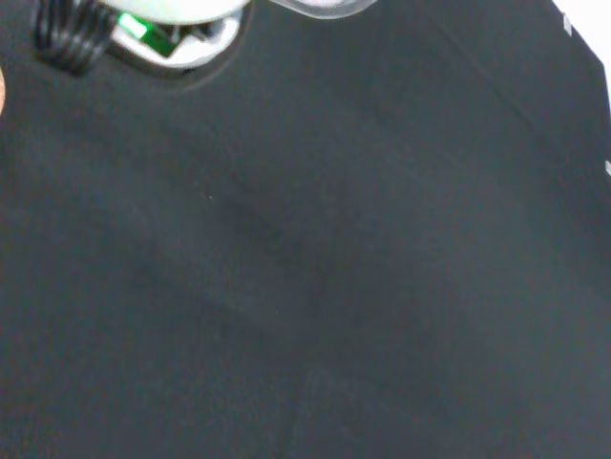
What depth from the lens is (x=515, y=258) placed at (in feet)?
1.940

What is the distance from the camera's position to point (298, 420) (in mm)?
352

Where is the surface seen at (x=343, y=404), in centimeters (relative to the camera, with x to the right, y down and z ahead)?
(2.3, 11.3, 38.0)

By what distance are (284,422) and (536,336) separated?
32.6 cm

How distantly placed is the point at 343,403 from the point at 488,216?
285 millimetres

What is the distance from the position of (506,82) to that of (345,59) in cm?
29.6

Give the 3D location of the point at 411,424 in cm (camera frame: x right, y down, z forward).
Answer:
(7.4, 13.7, 41.6)

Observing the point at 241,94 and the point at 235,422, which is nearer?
the point at 235,422

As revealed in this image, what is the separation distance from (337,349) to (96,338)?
0.535 feet

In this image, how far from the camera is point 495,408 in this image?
0.490 m

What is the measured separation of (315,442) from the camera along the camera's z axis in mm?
355

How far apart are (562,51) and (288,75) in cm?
60.9

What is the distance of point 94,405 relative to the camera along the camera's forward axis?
0.277 metres

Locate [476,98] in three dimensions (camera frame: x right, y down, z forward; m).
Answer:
(0.186, -0.146, 0.648)

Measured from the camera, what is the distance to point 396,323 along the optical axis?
0.440 m

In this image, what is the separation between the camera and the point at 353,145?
1.551 feet

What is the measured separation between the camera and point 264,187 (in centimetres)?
39.4

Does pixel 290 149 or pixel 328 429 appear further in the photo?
pixel 290 149

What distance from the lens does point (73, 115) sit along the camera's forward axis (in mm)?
317

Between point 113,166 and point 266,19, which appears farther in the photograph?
point 266,19

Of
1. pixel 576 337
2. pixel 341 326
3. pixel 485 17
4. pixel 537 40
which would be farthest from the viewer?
pixel 537 40

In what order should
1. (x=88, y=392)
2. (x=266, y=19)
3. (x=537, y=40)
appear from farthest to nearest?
(x=537, y=40) → (x=266, y=19) → (x=88, y=392)

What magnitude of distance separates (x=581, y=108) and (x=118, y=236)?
76.3 centimetres
